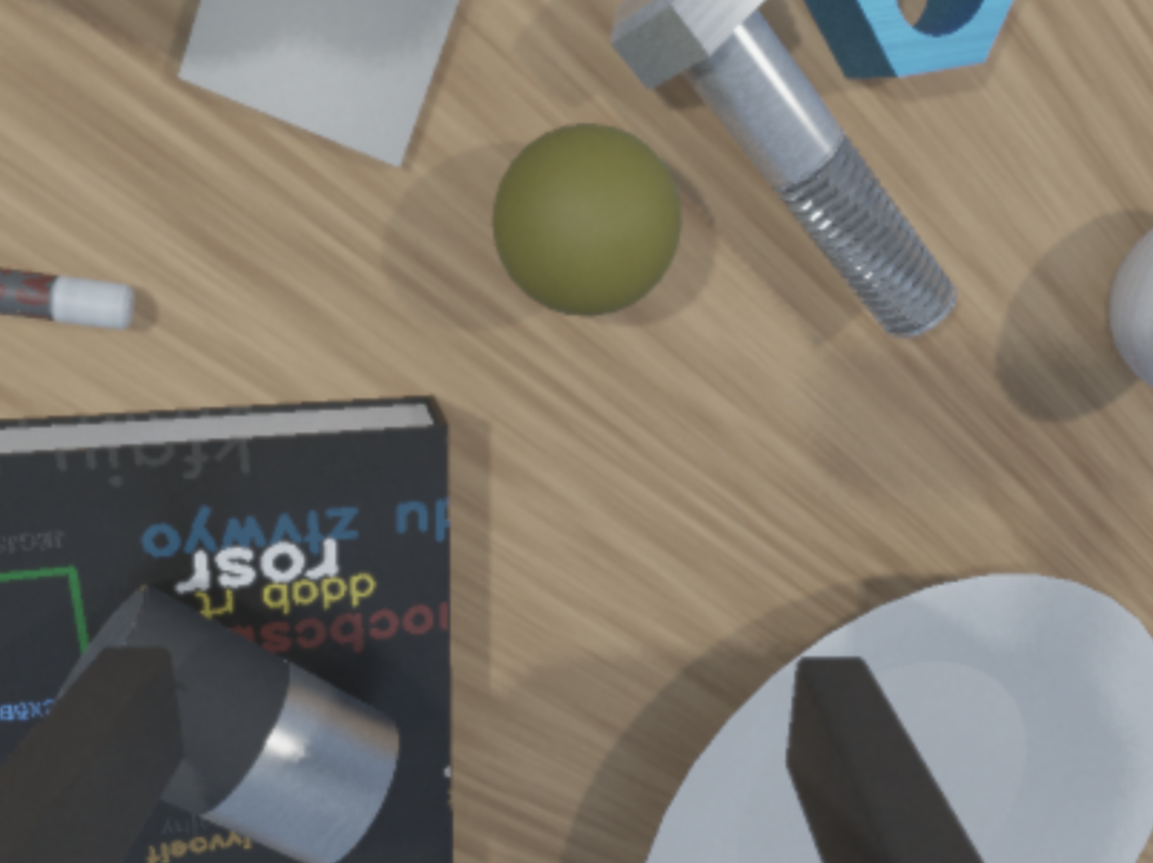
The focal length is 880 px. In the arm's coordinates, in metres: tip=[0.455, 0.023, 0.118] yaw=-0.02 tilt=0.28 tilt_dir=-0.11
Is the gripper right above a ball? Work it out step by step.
Ball: pixel (586, 219)
Going straight down, the gripper lands at: (434, 547)
Offset right in the image: about 0.029 m
Offset up in the image: about 0.075 m
Image right, in the arm's axes = (cos(yaw), sin(yaw)) = (cos(-0.02), sin(-0.02)) = (1.000, -0.020)
Image up, in the arm's axes = (-sin(yaw), cos(yaw)) = (0.020, 1.000)
Move = offset right * image right + offset up * image up = 0.029 * (1.000, -0.020) + 0.075 * (0.020, 1.000) = (0.031, 0.074) m
New position = tip + move = (0.455, 0.023) + (0.031, 0.074) = (0.486, 0.097) m
Length of the move = sqrt(0.031^2 + 0.074^2) = 0.080 m
Lined up (within 0.02 m)? 0.080 >= 0.02, so no
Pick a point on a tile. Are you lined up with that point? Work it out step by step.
Tile: pixel (328, 15)
Going straight down, the gripper lands at: (434, 547)
Offset right in the image: about -0.015 m
Offset up in the image: about 0.111 m
Image right, in the arm's axes = (cos(yaw), sin(yaw)) = (cos(-0.02), sin(-0.02)) = (1.000, -0.020)
Image up, in the arm's axes = (-sin(yaw), cos(yaw)) = (0.020, 1.000)
Move = offset right * image right + offset up * image up = -0.015 * (1.000, -0.020) + 0.111 * (0.020, 1.000) = (-0.013, 0.111) m
New position = tip + move = (0.455, 0.023) + (-0.013, 0.111) = (0.442, 0.134) m
Length of the move = sqrt((-0.013)^2 + 0.111^2) = 0.112 m
Lined up (within 0.02 m)? 0.112 >= 0.02, so no
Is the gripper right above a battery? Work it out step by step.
Battery: pixel (259, 735)
Going straight down, the gripper lands at: (434, 547)
Offset right in the image: about -0.039 m
Offset up in the image: about -0.020 m
Image right, in the arm's axes = (cos(yaw), sin(yaw)) = (cos(-0.02), sin(-0.02)) = (1.000, -0.020)
Image up, in the arm's axes = (-sin(yaw), cos(yaw)) = (0.020, 1.000)
Move = offset right * image right + offset up * image up = -0.039 * (1.000, -0.020) + (-0.020) * (0.020, 1.000) = (-0.039, -0.019) m
New position = tip + move = (0.455, 0.023) + (-0.039, -0.019) = (0.416, 0.004) m
Length of the move = sqrt((-0.039)^2 + (-0.019)^2) = 0.043 m
Lined up (within 0.02 m)? 0.043 >= 0.02, so no
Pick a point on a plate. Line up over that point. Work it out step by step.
Plate: pixel (999, 732)
Going straight down, the gripper lands at: (434, 547)
Offset right in the image: about 0.191 m
Offset up in the image: about -0.102 m
Image right, in the arm's axes = (cos(yaw), sin(yaw)) = (cos(-0.02), sin(-0.02)) = (1.000, -0.020)
Image up, in the arm's axes = (-sin(yaw), cos(yaw)) = (0.020, 1.000)
Move = offset right * image right + offset up * image up = 0.191 * (1.000, -0.020) + (-0.102) * (0.020, 1.000) = (0.189, -0.106) m
New position = tip + move = (0.455, 0.023) + (0.189, -0.106) = (0.644, -0.083) m
Length of the move = sqrt(0.189^2 + (-0.106)^2) = 0.217 m
Lined up to begin with (within 0.02 m)? 0.217 >= 0.02, so no
